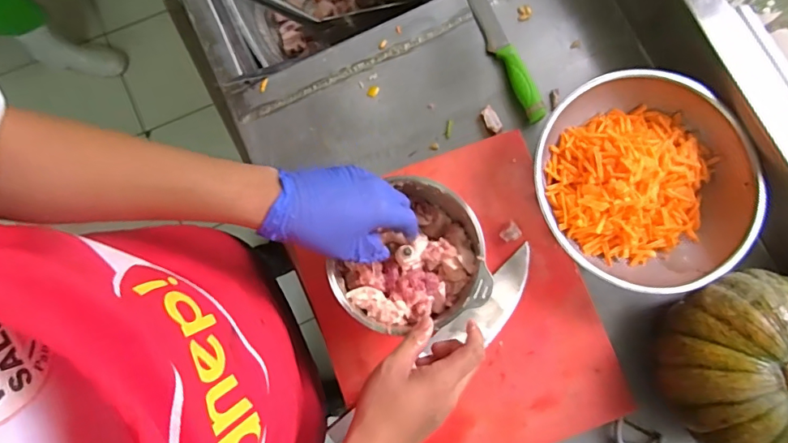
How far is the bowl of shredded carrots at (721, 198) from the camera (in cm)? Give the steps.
Edges: (533, 180), (764, 180)
True size ≈ 30.3 cm
Size in the image = 764 - 533 = 231 px
Focal length ≈ 480 px
Distance = focal length · true size / size in the image = 480 · 30.3 / 231 = 63.0 cm
